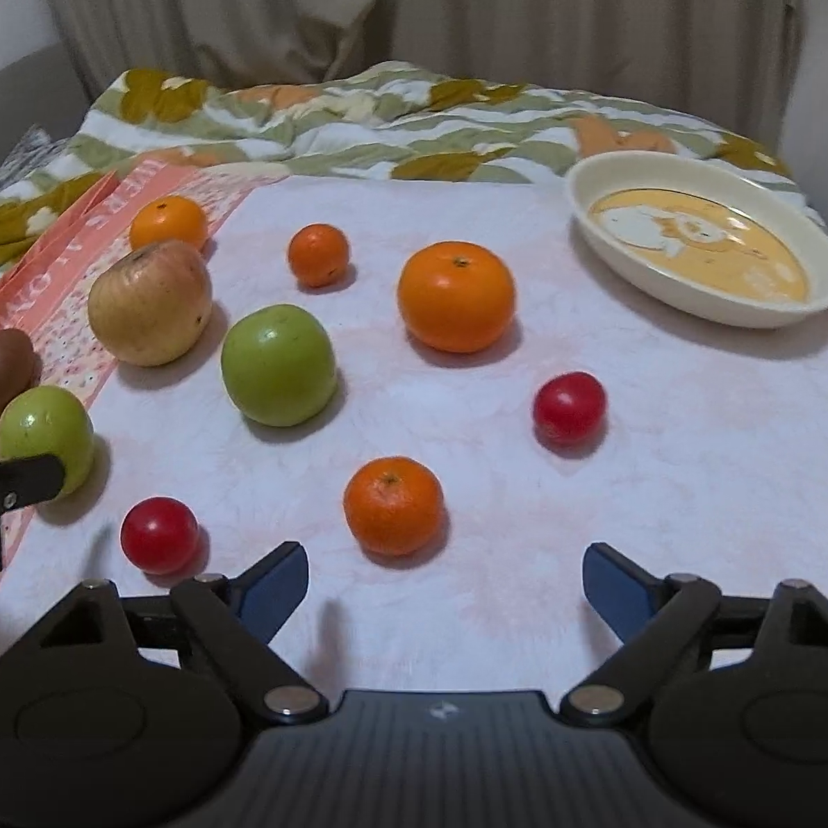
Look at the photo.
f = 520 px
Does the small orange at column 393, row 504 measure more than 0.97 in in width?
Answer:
Yes.
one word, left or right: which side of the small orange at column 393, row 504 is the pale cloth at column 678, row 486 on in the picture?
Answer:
Right.
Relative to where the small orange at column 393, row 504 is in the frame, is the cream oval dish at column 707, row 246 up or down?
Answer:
Up.
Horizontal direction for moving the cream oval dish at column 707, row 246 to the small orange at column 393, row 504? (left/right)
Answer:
Left.
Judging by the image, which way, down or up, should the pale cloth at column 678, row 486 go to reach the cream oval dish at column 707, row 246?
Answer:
Up.
